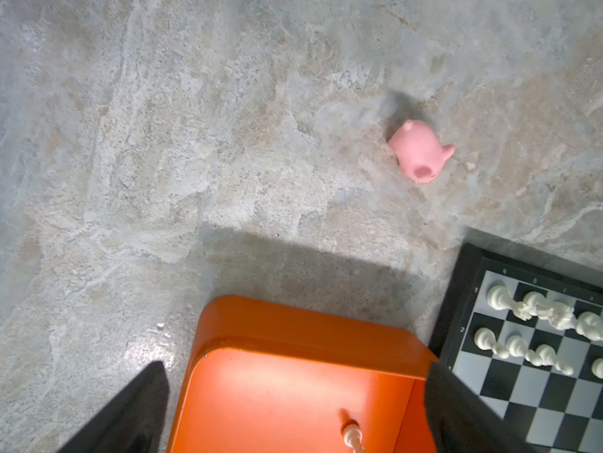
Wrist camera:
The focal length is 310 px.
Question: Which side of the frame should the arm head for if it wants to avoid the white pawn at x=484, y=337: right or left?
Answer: left

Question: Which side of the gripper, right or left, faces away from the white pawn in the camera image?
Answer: left

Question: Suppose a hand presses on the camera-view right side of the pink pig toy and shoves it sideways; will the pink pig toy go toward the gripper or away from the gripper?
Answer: toward the gripper

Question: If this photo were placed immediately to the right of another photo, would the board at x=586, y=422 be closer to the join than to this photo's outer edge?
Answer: no

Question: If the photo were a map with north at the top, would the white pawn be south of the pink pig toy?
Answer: yes

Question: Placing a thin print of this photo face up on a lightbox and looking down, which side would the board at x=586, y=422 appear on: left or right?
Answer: right

